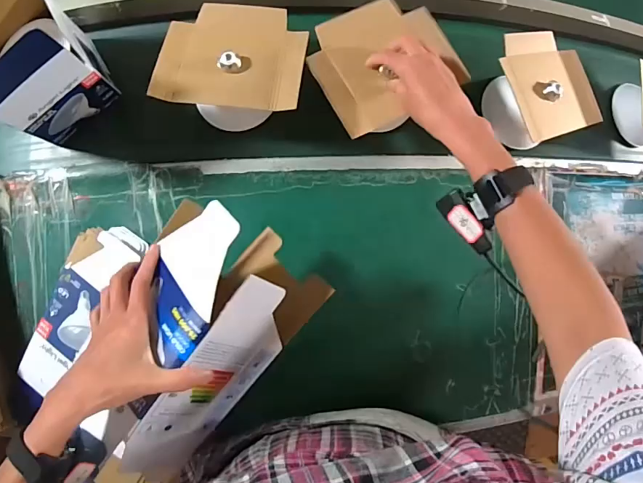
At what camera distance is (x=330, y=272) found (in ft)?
1.991

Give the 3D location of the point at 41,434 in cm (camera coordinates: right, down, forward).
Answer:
(-22.0, 15.0, 27.6)

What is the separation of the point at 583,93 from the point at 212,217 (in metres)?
0.518

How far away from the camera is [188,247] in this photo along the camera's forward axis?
0.378 m

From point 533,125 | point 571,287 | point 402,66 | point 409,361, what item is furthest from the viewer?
point 409,361

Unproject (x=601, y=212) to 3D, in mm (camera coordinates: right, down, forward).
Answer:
(461, -46, 633)

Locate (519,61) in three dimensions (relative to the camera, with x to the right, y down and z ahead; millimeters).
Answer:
(250, -229, 496)

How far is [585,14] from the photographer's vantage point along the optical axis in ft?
1.808

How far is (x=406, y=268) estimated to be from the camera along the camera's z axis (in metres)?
0.609

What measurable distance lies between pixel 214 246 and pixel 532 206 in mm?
277

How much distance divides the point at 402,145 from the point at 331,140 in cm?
10.4

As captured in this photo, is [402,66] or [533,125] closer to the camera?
[402,66]

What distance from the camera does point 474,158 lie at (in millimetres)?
393

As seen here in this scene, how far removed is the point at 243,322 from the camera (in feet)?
1.219

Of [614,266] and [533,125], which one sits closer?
[533,125]

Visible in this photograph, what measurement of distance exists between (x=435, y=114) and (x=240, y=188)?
28.1 cm

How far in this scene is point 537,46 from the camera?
512mm

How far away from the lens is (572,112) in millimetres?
525

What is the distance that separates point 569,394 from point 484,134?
24.8 cm

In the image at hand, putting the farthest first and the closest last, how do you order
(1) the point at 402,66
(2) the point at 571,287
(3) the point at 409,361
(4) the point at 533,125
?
(3) the point at 409,361 → (4) the point at 533,125 → (1) the point at 402,66 → (2) the point at 571,287

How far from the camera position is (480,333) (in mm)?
622

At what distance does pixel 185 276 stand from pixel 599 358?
0.333 m
